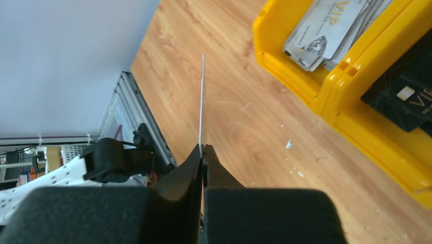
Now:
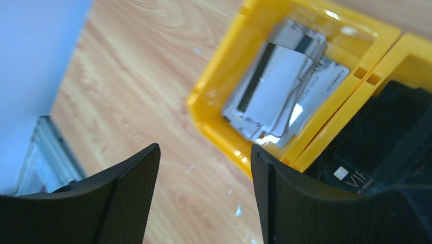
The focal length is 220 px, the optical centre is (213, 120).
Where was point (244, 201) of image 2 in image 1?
[295, 134]
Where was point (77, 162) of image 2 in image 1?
[147, 108]
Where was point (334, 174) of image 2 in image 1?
[398, 94]
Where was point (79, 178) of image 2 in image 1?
[147, 122]
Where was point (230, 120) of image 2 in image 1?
[290, 54]
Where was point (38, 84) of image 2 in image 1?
[125, 41]
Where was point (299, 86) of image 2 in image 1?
[368, 10]
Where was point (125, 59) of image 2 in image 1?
[198, 12]
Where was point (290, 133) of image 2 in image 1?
hidden
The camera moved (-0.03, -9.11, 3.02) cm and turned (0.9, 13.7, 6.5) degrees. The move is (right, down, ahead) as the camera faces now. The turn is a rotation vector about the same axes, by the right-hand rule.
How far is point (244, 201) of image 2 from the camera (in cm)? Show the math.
Same point in image 1: (295, 134)
Lens distortion: small
Corrected for the turn = (295, 134) rotated by (-0.9, -13.7, -6.5) degrees = (240, 131)
Disparity in y = 131 − 201 = -70 px
Pixels from centre = 131 − 120 = 11 px
Depth = (focal length × move down − pixels from centre × move ahead) ÷ disparity = (220 × (-9.11) − 11 × 3.02) ÷ (-70) = (-2004.2 − 33.22) ÷ (-70) = -2037.42 ÷ (-70) = 29.1 cm
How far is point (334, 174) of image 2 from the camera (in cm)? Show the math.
Same point in image 1: (398, 94)
Lens distortion: small
Corrected for the turn = (398, 94) rotated by (-0.9, -13.7, -6.5) degrees = (319, 86)
Disparity in y = 86 − 174 = -88 px
Pixels from centre = 86 − 120 = -34 px
Depth = (focal length × move down − pixels from centre × move ahead) ÷ disparity = (220 × (-9.11) − (-34) × 3.02) ÷ (-88) = (-2004.2 − (-102.68)) ÷ (-88) = -1901.52 ÷ (-88) = 21.6 cm
